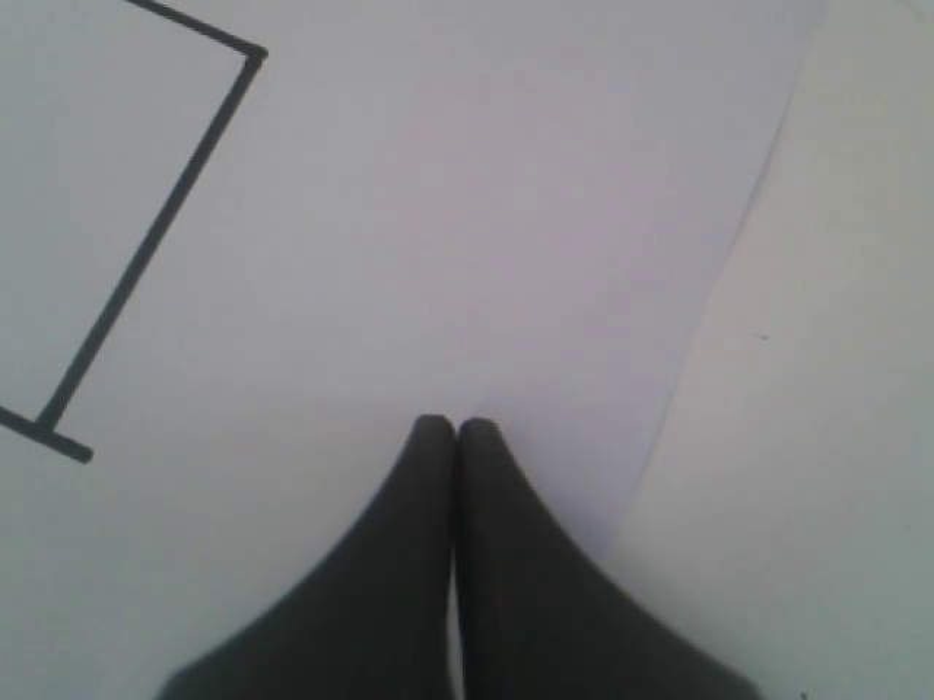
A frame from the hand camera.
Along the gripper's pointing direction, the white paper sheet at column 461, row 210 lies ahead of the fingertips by 4.0 centimetres.
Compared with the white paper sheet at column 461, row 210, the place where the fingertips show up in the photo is lower.
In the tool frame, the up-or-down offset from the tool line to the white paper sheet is 4.2 centimetres up.
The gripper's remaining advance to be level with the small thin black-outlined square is 1.4 centimetres.
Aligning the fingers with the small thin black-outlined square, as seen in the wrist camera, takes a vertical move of 0.8 centimetres up.
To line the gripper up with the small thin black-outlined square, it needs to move 7.5 centimetres to the left.
